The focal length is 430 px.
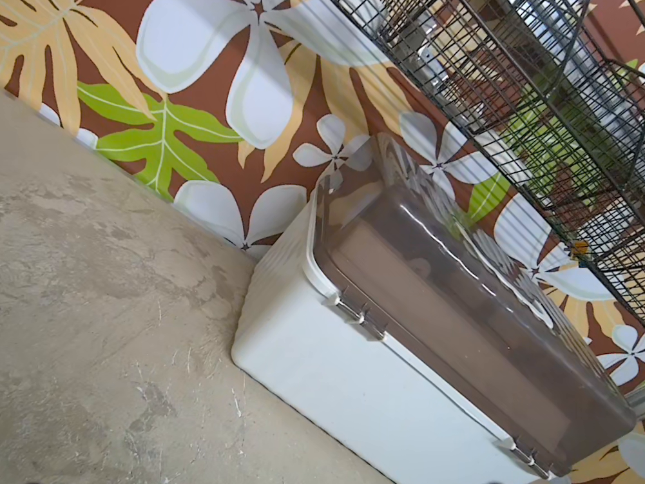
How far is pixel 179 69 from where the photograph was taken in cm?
46.8

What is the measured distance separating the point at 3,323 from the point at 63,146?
0.736 ft

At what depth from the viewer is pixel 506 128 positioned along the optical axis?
532mm

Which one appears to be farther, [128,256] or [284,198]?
[284,198]

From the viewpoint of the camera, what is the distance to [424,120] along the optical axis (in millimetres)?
535

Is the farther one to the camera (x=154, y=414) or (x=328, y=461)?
(x=328, y=461)

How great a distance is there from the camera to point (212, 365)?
388mm

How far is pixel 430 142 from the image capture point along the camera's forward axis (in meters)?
0.550

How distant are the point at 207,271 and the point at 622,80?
1.598ft

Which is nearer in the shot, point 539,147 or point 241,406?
point 241,406

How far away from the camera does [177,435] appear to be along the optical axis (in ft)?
1.034

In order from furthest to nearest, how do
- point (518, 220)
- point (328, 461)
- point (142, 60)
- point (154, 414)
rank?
1. point (518, 220)
2. point (142, 60)
3. point (328, 461)
4. point (154, 414)

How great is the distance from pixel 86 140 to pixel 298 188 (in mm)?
265

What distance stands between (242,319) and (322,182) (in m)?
0.166

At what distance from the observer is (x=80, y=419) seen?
268 mm

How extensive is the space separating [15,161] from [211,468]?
0.310 meters

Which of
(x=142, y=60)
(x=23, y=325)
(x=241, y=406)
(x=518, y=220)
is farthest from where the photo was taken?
(x=518, y=220)

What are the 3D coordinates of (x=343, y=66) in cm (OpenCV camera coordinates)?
(1.8, -17.8, 48.9)

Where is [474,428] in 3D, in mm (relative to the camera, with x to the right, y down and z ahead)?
(136, 162, 415)

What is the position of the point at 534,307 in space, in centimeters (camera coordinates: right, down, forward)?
(18.9, 5.8, 42.5)

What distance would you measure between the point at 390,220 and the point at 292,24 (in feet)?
0.801

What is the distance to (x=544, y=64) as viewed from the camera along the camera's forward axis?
0.493 meters

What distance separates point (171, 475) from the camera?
29.1cm
